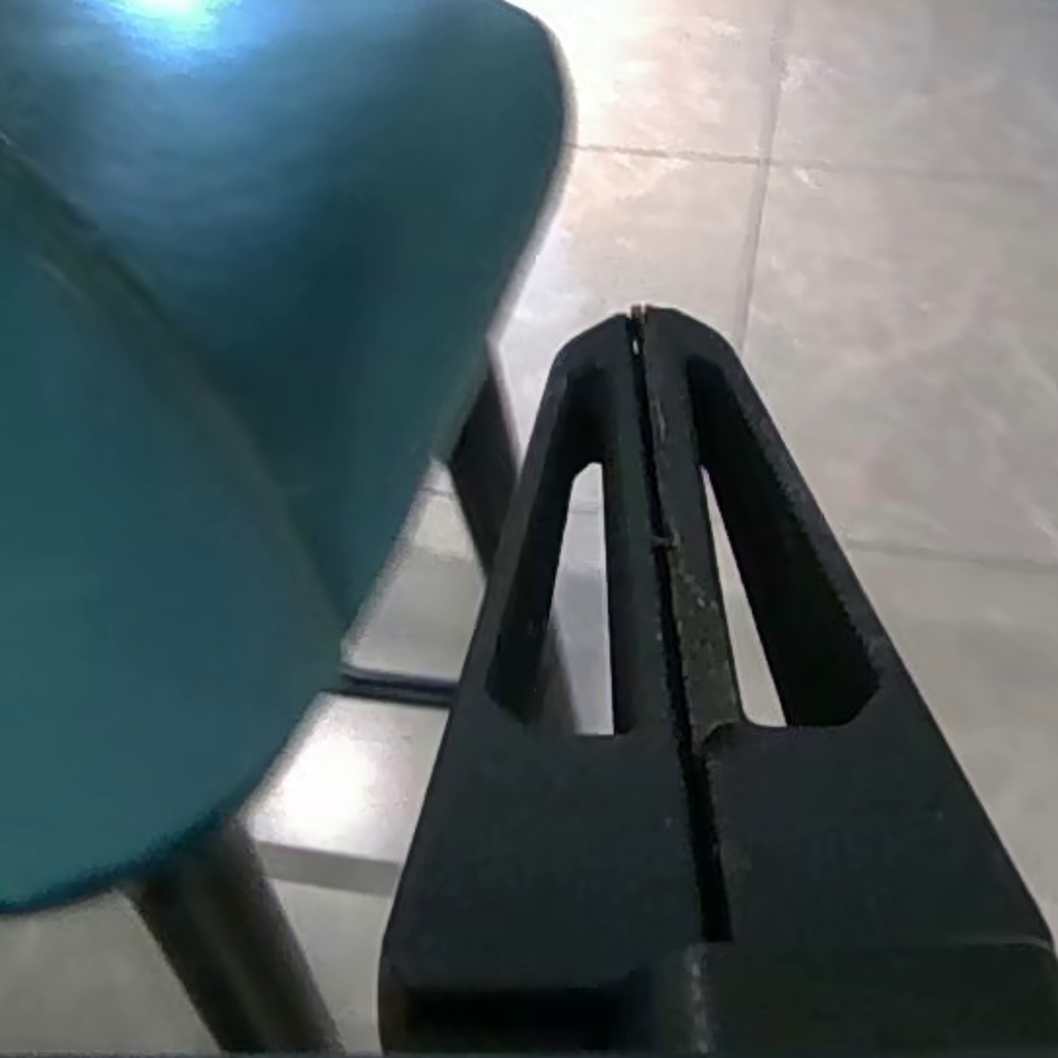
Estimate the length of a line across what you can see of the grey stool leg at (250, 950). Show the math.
Physical size: about 3.7 cm
Edge pixels: (182, 983), (291, 931)
Size in the image = sqrt((291 - 182)^2 + (983 - 931)^2) = 121 px
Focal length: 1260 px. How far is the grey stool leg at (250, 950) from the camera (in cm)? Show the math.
Depth = focal length * physical size / size in the image = 1260 * 3.7 / 121 = 38.5 cm
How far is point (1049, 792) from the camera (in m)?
0.889
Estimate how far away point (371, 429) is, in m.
0.320
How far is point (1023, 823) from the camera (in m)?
0.868
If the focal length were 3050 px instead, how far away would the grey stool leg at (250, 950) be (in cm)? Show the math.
Depth = focal length * physical size / size in the image = 3050 * 3.7 / 121 = 93.3 cm
